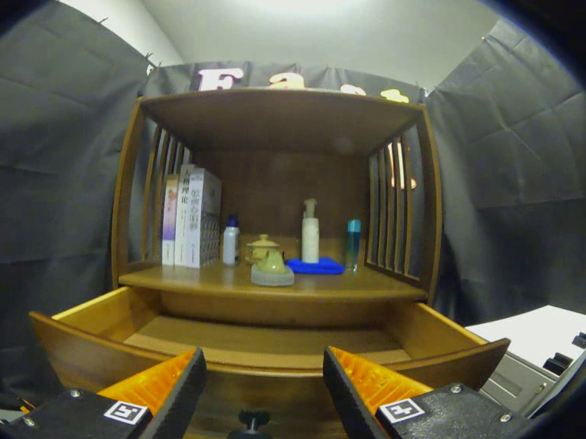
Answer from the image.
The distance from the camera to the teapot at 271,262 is 41.6 centimetres.
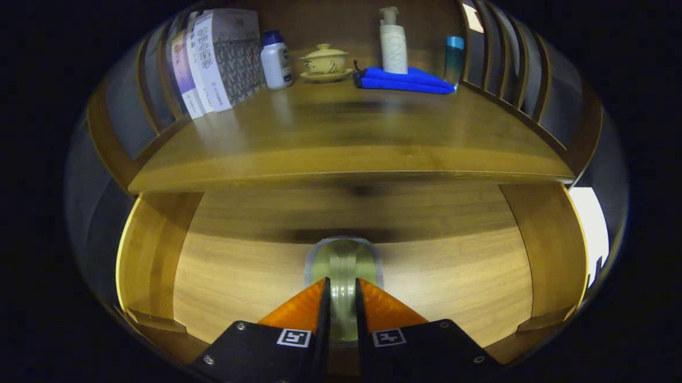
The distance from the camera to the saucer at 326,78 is 24.8 centimetres.
